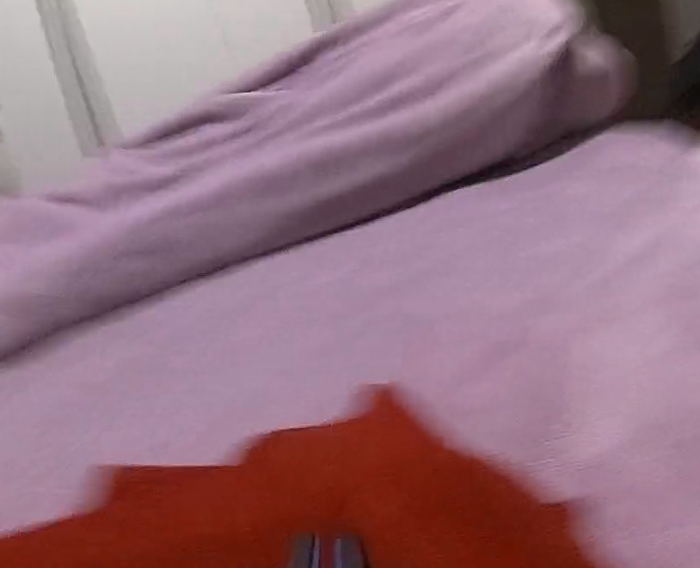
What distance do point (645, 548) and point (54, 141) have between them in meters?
2.061

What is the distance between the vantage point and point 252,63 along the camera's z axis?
1850 mm

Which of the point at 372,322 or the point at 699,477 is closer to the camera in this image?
the point at 699,477

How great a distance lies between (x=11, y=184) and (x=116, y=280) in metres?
1.681

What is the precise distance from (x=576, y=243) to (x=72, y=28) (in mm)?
1884

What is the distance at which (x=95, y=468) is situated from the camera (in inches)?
11.11

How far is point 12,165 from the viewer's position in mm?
1867

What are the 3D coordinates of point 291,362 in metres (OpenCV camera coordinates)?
(-0.030, 0.040, 0.329)

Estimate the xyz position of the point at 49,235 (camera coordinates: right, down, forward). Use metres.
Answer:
(-0.327, -0.064, 0.652)

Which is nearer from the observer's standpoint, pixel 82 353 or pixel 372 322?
pixel 372 322

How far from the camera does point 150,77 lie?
1.840 m

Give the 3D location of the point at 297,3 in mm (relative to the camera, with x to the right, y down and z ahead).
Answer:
(-148, -850, 1801)

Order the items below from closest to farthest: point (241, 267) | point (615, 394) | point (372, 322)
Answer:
point (615, 394) < point (372, 322) < point (241, 267)

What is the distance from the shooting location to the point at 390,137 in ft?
1.791

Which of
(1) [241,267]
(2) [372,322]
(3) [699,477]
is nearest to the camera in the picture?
(3) [699,477]

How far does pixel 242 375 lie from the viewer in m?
0.332

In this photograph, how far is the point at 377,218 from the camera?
544mm

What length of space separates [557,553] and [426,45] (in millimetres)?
552

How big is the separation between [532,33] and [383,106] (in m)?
0.187

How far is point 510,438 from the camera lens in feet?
0.693

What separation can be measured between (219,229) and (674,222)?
0.344 metres

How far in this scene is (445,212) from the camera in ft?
1.647

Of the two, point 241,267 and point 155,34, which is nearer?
point 241,267
